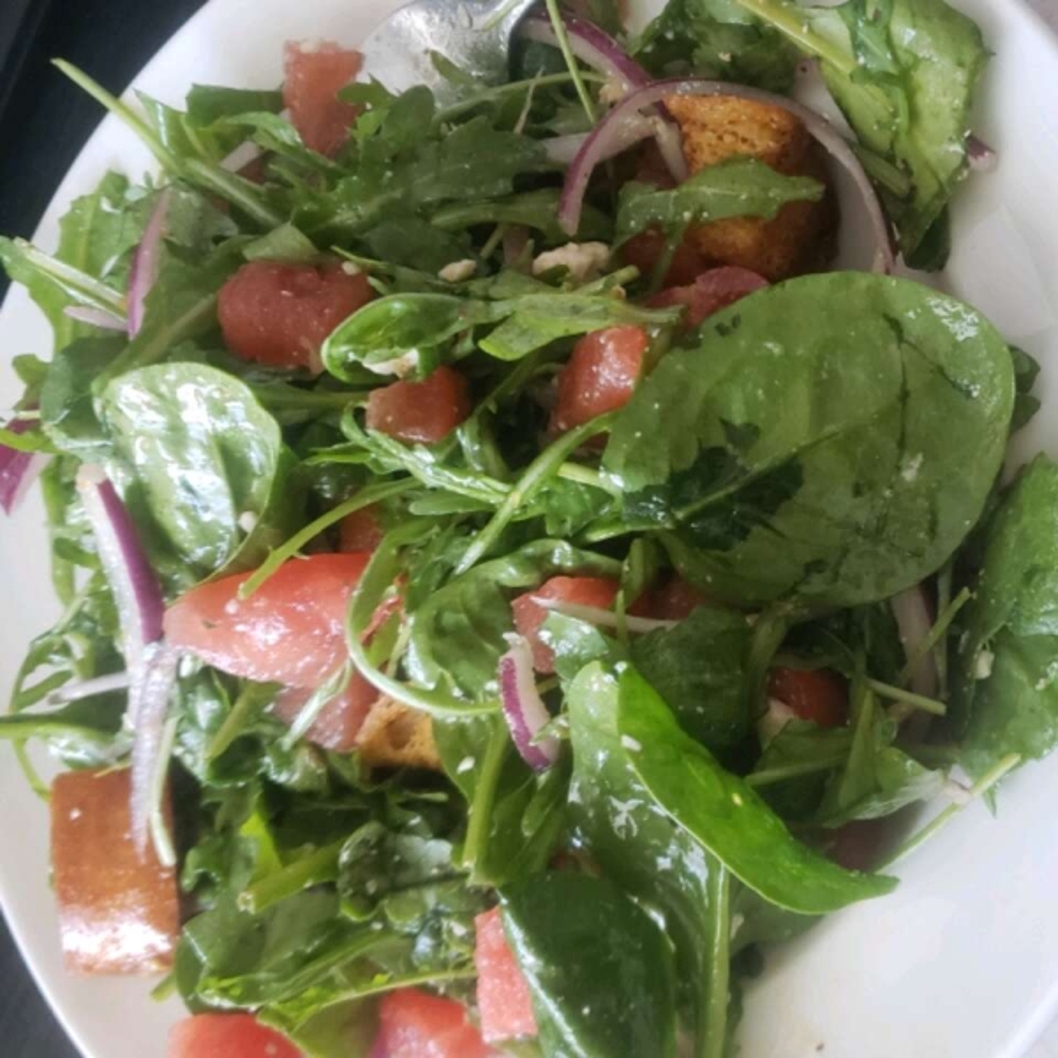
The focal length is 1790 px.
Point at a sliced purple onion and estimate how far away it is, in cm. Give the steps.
Pixel: (134, 649)
Endpoints: (99, 469), (170, 861)
Apparent size = sqrt((170 - 99)^2 + (861 - 469)^2) = 398 px
True size ≈ 5.9 cm
Distance from the camera = focal length * true size / apparent size = 1790 * 5.9 / 398 = 26.5 cm
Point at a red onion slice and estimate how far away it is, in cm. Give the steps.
Pixel: (707, 89)
Endpoints: (591, 134), (863, 170)
Apparent size = sqrt((863 - 591)^2 + (170 - 134)^2) = 274 px
True size ≈ 3.8 cm
Distance from the camera = focal length * true size / apparent size = 1790 * 3.8 / 274 = 24.8 cm
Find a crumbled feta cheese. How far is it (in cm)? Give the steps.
Pixel: (575, 260)
Endpoints: (533, 265), (609, 256)
Apparent size = sqrt((609 - 533)^2 + (265 - 256)^2) = 77 px
True size ≈ 1.0 cm
Distance from the camera = focal length * true size / apparent size = 1790 * 1.0 / 77 = 23.2 cm
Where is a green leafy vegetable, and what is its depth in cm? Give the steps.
Pixel: (819, 439)
Endpoints: (625, 506), (1009, 376)
Apparent size = sqrt((1009 - 625)^2 + (506 - 376)^2) = 405 px
True size ≈ 5.1 cm
Distance from the camera = focal length * true size / apparent size = 1790 * 5.1 / 405 = 22.5 cm
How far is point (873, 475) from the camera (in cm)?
22.4
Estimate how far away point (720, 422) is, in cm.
22.6
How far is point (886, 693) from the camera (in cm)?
22.9
